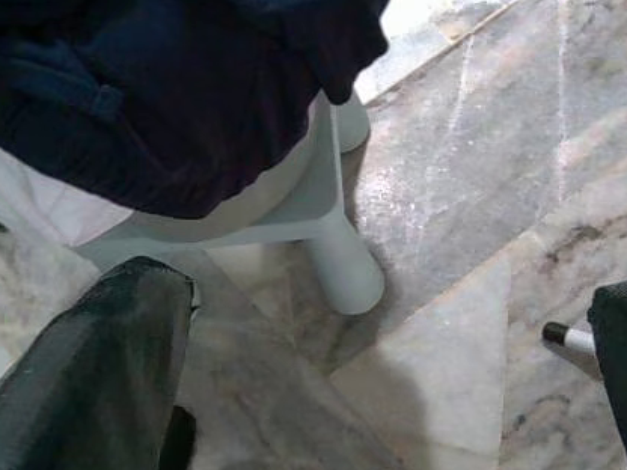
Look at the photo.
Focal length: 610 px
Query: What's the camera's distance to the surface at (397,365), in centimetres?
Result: 79.1 cm
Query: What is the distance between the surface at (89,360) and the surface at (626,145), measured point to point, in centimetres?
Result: 91.9 cm
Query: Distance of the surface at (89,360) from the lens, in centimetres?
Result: 6.8 cm
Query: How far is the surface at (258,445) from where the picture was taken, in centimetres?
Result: 78.7 cm
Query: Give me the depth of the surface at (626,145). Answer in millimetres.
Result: 850 mm
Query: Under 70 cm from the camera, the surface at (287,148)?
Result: yes
